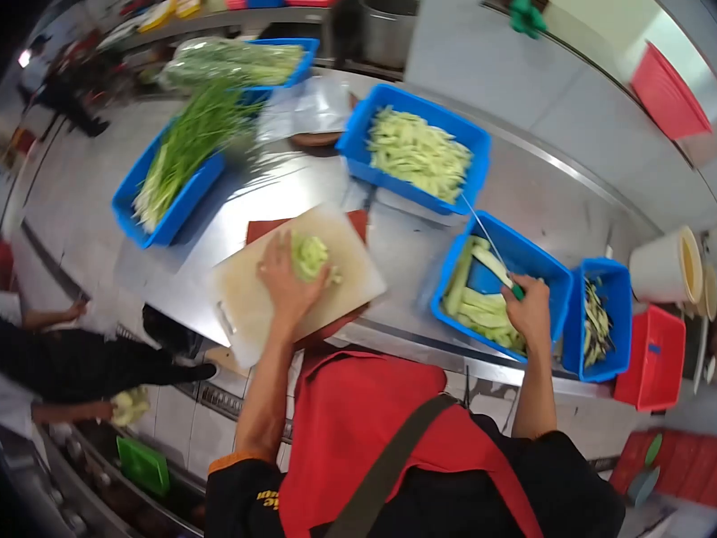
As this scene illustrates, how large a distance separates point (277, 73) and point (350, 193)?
384mm

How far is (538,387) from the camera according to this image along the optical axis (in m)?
0.341

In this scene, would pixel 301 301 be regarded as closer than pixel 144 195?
Yes

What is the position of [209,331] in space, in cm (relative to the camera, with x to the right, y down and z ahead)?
(-33.4, 13.8, 54.2)

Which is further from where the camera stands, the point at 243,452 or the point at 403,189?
the point at 403,189

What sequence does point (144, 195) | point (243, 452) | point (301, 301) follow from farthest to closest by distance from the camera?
point (144, 195), point (301, 301), point (243, 452)

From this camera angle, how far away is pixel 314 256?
1.782 feet

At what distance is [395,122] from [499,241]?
36.0cm

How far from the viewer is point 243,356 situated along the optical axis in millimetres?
534

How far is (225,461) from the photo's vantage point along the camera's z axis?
289 millimetres

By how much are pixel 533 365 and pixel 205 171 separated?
738 millimetres

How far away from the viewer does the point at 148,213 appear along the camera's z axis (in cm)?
54.2

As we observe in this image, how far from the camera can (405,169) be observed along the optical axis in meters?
0.575

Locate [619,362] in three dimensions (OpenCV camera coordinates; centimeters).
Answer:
(70.5, 25.8, 46.3)

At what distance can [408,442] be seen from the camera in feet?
0.802

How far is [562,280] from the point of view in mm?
509

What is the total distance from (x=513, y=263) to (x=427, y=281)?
21.9 centimetres

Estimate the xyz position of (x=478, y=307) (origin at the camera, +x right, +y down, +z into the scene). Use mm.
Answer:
(252, 83, 541)

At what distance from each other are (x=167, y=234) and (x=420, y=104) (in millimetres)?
668

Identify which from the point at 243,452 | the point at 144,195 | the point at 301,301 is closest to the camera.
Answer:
the point at 243,452

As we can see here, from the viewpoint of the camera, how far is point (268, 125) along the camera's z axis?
589 mm

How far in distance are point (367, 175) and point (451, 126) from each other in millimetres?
237

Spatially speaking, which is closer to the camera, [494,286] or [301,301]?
[301,301]
